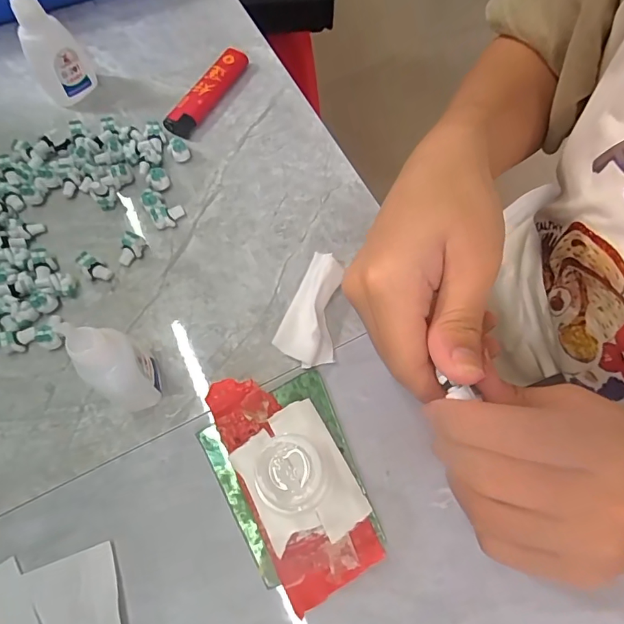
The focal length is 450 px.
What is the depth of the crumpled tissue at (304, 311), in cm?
24.2
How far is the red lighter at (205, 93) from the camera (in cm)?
30.8
